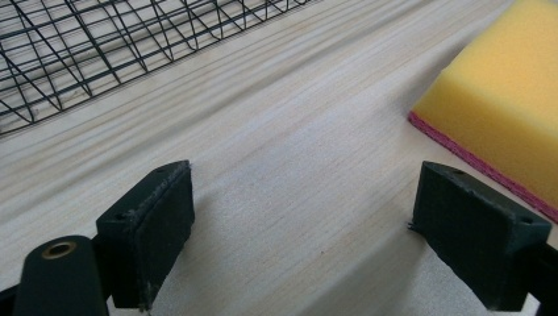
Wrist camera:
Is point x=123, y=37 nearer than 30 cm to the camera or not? yes
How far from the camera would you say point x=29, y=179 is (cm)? 11.3
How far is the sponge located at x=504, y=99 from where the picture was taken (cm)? 9.5
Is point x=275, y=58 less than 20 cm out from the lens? yes
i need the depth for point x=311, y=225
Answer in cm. 10.5
